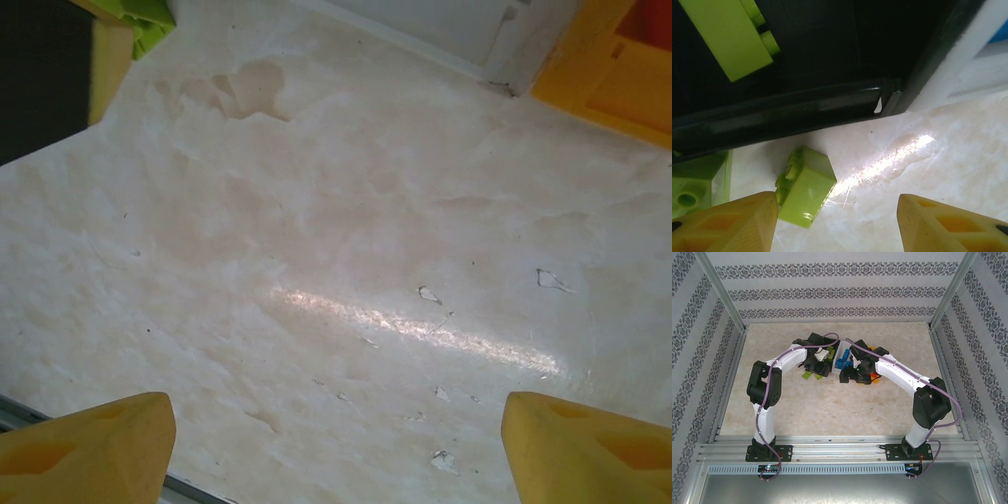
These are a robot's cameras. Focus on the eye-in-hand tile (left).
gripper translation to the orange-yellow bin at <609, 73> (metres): 0.075 right, 0.069 up, 0.054 forward
